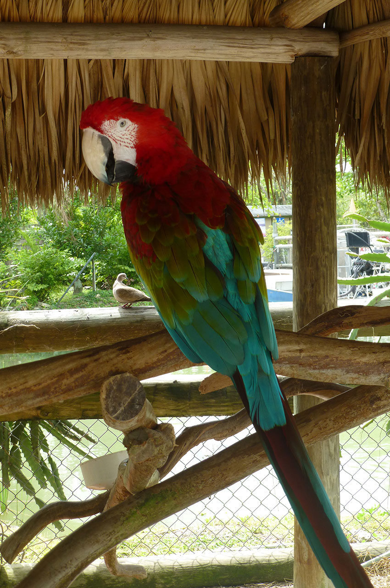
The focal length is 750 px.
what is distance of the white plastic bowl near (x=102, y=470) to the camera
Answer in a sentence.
The white plastic bowl near (x=102, y=470) sits 142.7 cm from the camera.
